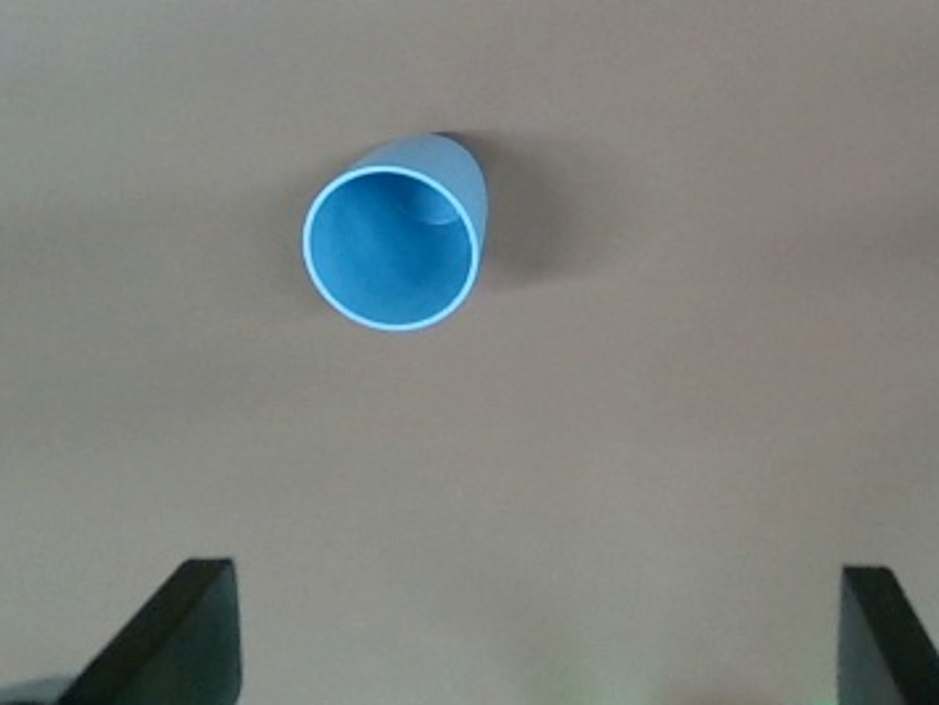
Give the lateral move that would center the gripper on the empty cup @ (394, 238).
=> left: 9.9 cm
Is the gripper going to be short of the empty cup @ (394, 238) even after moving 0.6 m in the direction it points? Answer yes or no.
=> no
